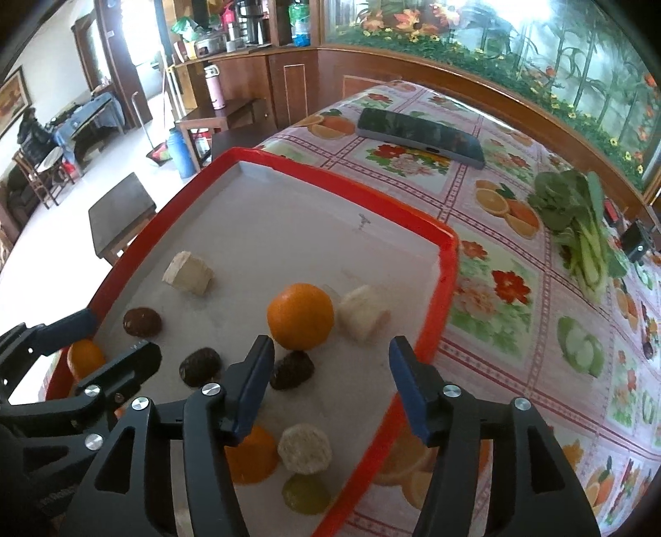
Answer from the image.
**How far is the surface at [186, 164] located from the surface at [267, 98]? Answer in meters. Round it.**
Around 0.70 m.

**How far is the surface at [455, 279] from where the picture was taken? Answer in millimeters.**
Around 140 mm.

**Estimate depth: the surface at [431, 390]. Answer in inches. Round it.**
Around 3 in.

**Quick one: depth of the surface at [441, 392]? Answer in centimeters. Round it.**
Around 7 cm.

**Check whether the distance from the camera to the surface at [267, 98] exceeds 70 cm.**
Yes.

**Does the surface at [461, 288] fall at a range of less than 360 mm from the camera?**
Yes.

